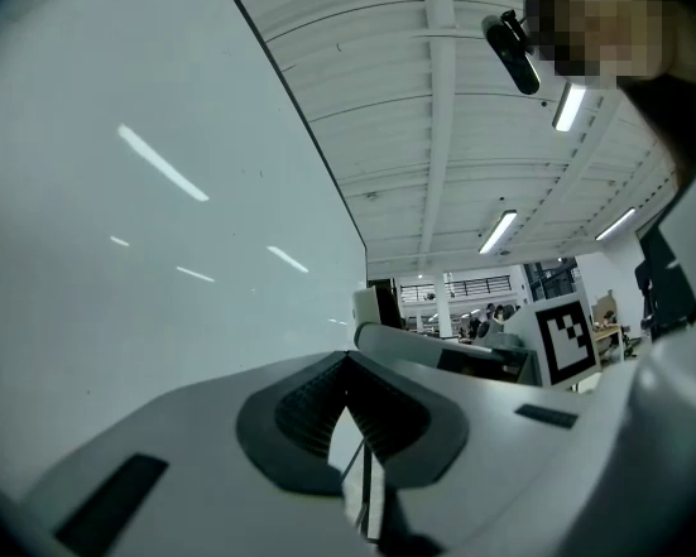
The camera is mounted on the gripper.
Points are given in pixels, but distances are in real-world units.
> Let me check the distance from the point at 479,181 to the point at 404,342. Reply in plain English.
It's about 238.5 centimetres.
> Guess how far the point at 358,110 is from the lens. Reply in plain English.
It's roughly 113.4 centimetres from the lens.
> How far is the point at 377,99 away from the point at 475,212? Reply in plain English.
The distance is about 196.9 centimetres.
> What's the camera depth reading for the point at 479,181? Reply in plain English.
About 170.5 centimetres from the camera.
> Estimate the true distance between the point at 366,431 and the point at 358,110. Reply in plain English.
About 171.0 centimetres apart.
